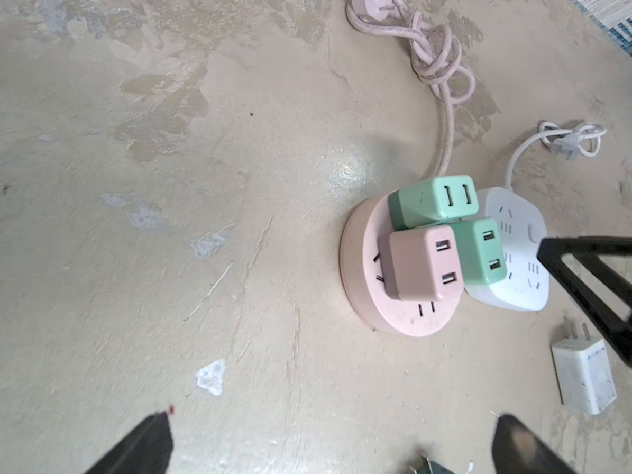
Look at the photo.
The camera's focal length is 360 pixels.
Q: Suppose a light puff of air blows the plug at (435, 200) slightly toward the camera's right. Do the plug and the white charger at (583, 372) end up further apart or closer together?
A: closer together
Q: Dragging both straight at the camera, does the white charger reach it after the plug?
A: yes
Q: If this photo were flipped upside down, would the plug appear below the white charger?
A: yes
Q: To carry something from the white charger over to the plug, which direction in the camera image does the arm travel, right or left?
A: left
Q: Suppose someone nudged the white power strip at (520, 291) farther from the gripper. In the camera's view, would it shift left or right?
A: right
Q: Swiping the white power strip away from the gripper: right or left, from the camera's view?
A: right
